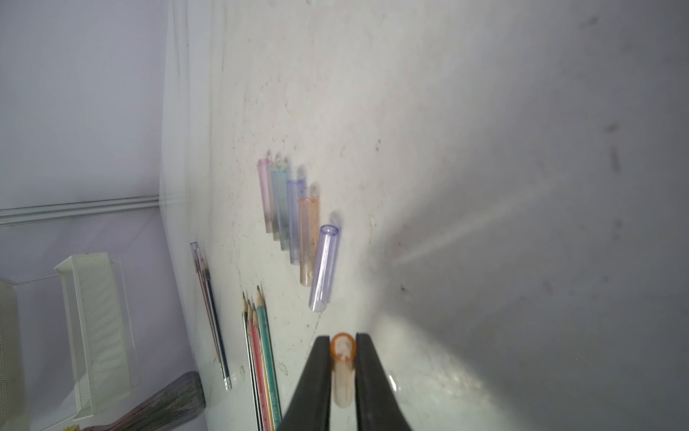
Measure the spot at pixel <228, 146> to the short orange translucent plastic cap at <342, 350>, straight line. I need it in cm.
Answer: around 20.2 cm
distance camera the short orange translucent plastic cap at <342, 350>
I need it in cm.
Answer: around 8.6 cm
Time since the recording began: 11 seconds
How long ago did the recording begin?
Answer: 11 seconds ago
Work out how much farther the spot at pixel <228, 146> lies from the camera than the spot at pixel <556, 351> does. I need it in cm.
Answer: around 16.1 cm
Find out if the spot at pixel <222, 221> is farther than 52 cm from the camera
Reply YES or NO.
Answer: NO
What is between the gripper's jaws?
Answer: a translucent orange plastic tube
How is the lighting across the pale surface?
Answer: It is uneven, with a broad dark shadow over the right side and a paler streak within it.
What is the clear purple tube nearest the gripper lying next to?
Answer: a row of other coloured translucent tubes
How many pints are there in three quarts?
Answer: six pints
